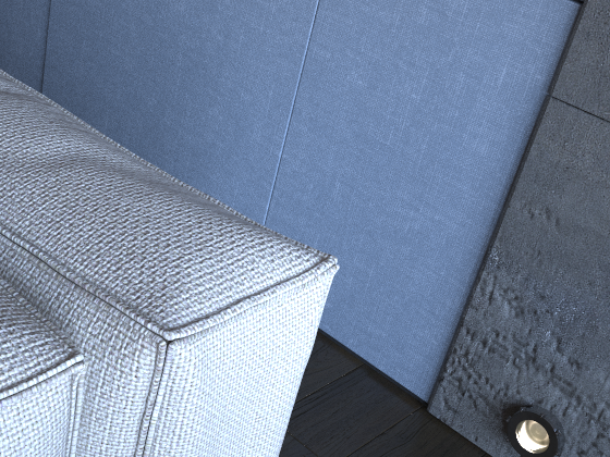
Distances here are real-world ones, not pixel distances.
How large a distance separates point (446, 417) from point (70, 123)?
1.02 meters

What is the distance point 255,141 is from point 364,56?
0.34 metres

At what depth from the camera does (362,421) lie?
1837 millimetres

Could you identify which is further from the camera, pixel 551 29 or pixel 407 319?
pixel 407 319

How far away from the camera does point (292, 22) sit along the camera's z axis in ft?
6.19

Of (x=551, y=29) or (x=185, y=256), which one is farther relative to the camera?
(x=551, y=29)

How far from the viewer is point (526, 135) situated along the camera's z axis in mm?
1639

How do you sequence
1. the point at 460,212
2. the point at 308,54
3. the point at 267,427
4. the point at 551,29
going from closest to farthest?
the point at 267,427
the point at 551,29
the point at 460,212
the point at 308,54

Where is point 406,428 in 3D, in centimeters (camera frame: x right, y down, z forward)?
(19, 38, 185)

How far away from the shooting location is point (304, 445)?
5.71ft

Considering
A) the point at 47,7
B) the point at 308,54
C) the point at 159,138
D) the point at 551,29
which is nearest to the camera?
the point at 551,29

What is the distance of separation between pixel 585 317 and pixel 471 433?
0.35m

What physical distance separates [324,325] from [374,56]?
22.8 inches

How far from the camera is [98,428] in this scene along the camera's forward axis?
0.90m

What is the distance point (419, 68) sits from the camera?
1735 millimetres

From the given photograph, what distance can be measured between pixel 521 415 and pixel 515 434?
42 millimetres

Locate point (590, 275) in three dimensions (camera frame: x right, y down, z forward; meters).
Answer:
(0.46, 0.08, 1.62)

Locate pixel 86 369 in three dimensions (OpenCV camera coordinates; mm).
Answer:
(-185, 120, 805)

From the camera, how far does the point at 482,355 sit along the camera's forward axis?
5.87 ft

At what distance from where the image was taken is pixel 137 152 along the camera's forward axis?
2.28 metres

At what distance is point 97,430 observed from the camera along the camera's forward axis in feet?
2.96

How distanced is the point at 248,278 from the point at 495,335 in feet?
2.99

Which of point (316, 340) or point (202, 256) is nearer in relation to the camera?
point (202, 256)
